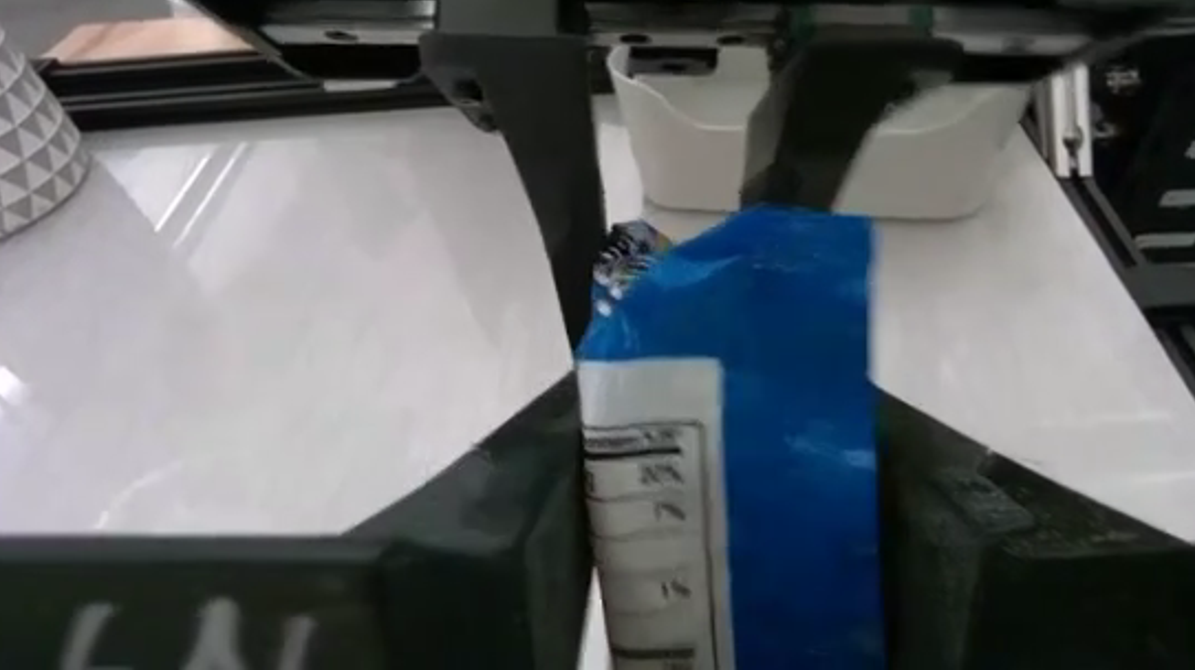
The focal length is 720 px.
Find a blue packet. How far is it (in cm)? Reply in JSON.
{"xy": [728, 391], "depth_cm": 7.6}
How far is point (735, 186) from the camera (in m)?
0.35
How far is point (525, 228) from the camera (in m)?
0.39
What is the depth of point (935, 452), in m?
0.07
